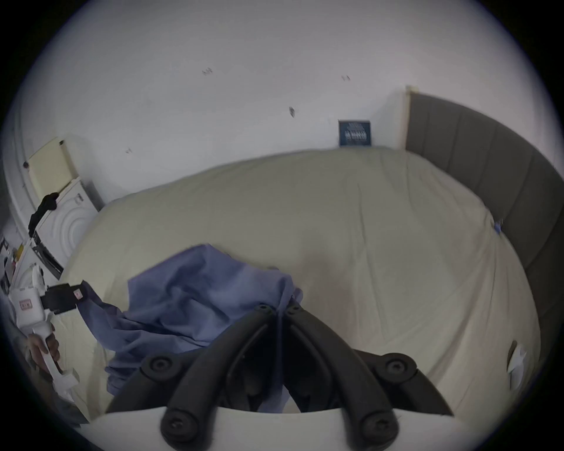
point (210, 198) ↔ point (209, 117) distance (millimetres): 449
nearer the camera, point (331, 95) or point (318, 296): point (318, 296)
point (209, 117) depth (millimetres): 633
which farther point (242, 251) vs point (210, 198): point (210, 198)
